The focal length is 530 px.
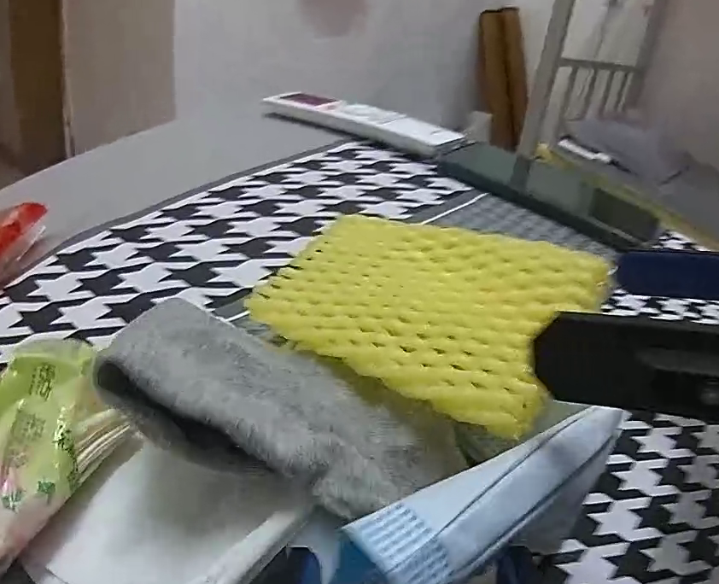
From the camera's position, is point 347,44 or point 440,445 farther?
point 347,44

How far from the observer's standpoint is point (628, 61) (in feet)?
6.07

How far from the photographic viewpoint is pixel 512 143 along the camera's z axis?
225.7 cm

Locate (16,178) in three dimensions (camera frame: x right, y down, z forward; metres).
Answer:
(-1.802, -0.719, 2.336)

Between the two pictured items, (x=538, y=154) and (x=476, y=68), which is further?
(x=476, y=68)

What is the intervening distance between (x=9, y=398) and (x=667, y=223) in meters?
1.38

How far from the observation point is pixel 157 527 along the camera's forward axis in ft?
0.42

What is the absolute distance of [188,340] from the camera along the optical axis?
0.452ft

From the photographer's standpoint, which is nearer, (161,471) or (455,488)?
(455,488)

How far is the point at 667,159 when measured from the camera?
1.47m

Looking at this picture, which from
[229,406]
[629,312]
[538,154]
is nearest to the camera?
[229,406]

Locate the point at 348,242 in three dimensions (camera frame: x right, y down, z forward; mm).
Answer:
(-4, -18, 196)

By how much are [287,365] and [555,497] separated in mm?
83

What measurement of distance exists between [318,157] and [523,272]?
0.25m

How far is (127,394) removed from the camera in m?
0.11

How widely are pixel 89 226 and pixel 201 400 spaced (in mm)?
222

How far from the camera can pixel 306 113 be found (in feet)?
1.49

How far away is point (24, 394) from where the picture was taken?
128mm

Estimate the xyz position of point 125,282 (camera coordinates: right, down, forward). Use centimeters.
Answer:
(-11.2, -1.0, 23.7)

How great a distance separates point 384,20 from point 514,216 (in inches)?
60.76

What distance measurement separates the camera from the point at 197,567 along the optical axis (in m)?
0.12

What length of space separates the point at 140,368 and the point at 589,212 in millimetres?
305

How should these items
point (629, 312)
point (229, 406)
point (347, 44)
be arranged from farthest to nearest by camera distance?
point (347, 44) > point (629, 312) > point (229, 406)
